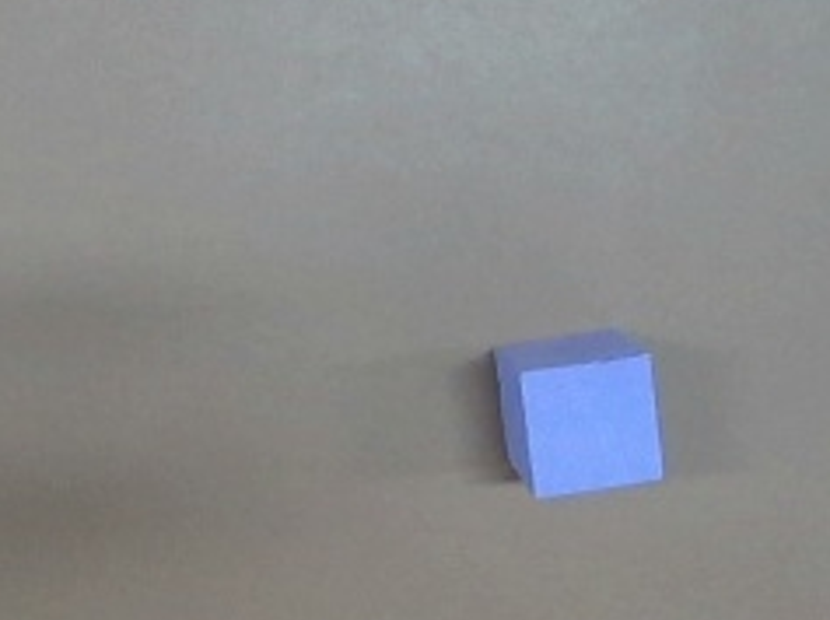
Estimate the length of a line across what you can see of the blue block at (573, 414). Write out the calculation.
Real span ≈ 6.6 cm
Edges: (506, 423), (656, 403)
Span in the image = √((656 − 506)² + (423 − 403)²) = 151 px
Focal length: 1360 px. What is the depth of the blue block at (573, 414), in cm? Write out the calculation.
Depth = focal length × real span / span in the image = 1360 × 6.6 / 151 = 59.4 cm
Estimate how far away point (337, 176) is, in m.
0.643
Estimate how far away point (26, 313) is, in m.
0.651
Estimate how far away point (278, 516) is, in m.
0.670
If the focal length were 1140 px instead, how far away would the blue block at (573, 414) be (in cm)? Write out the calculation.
Depth = focal length × real span / span in the image = 1140 × 6.6 / 151 = 49.8 cm
